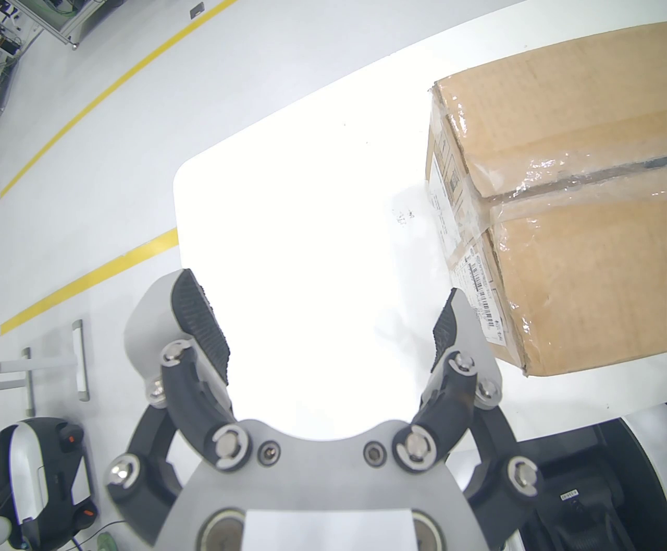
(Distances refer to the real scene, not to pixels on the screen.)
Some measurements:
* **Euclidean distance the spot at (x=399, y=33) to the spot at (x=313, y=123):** 114.6 cm
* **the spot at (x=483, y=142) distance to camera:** 18.2 cm
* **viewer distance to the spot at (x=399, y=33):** 108.0 cm
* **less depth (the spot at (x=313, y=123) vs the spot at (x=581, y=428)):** the spot at (x=581, y=428)
